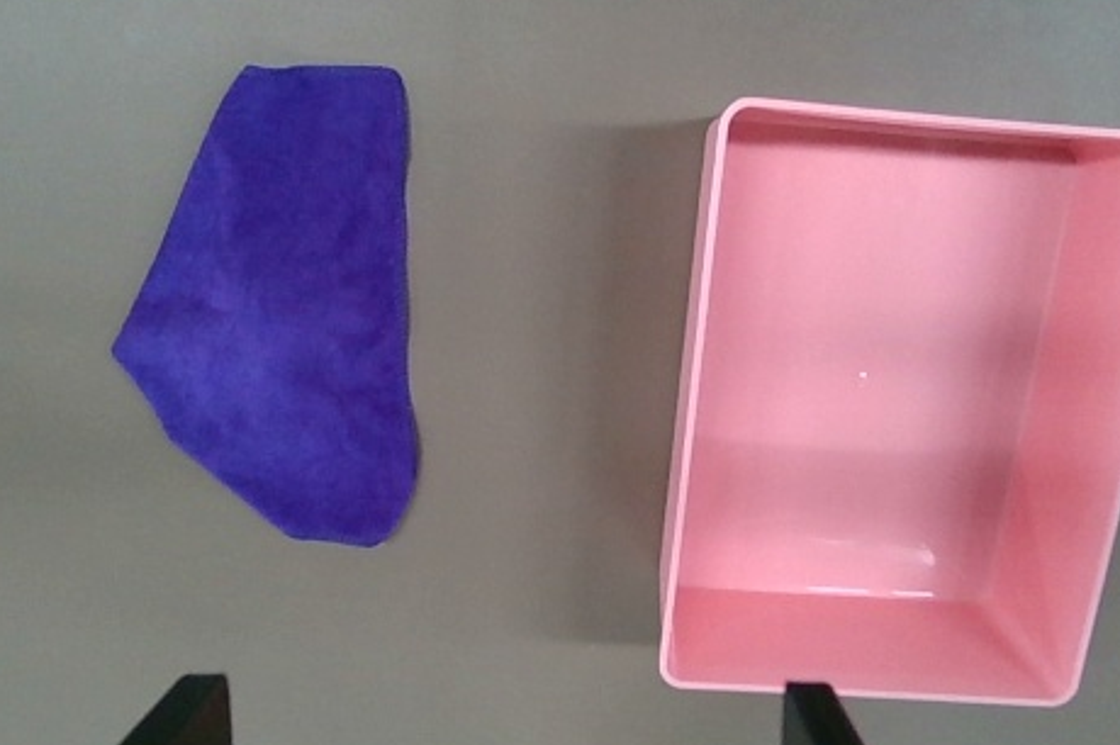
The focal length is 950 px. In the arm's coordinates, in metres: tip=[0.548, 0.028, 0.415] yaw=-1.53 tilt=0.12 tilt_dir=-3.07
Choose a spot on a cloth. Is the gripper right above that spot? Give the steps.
Cloth: at (281, 327)
Where the gripper would land: (549, 296)
Gap right in the image: about -0.162 m
Gap up in the image: about -0.016 m
Image right, in the arm's axes = (cos(yaw), sin(yaw)) = (cos(-1.53), sin(-1.53)) = (0.041, -0.999)
Image up, in the arm's axes = (-sin(yaw), cos(yaw)) = (0.999, 0.041)
Move = gap right * image right + gap up * image up = -0.162 * (0.041, -0.999) + (-0.016) * (0.999, 0.041) = (-0.023, 0.161) m
New position = tip + move = (0.548, 0.028) + (-0.023, 0.161) = (0.525, 0.189) m
Length of the move = sqrt((-0.023)^2 + 0.161^2) = 0.163 m
Lined up (within 0.02 m)? 0.163 >= 0.02, so no
